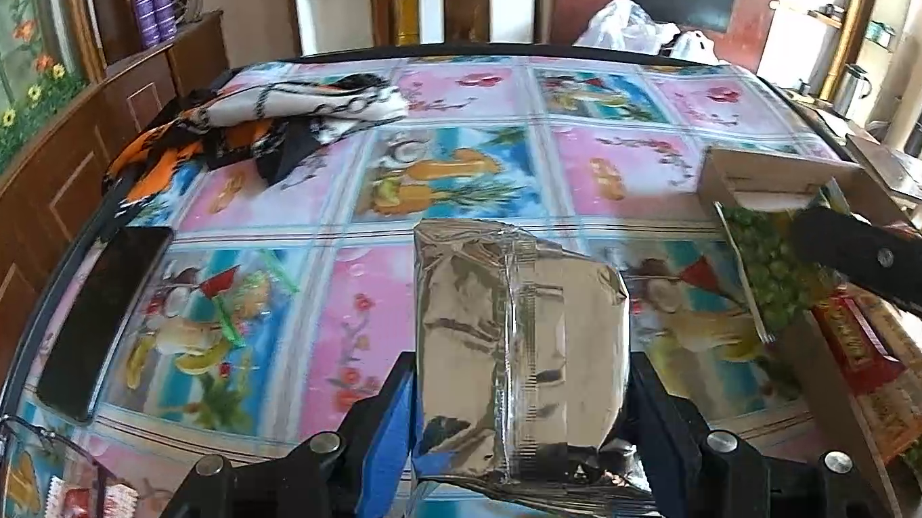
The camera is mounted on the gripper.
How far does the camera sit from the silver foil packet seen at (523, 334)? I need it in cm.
That's 10.6 centimetres.

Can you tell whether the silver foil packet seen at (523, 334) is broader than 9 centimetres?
no

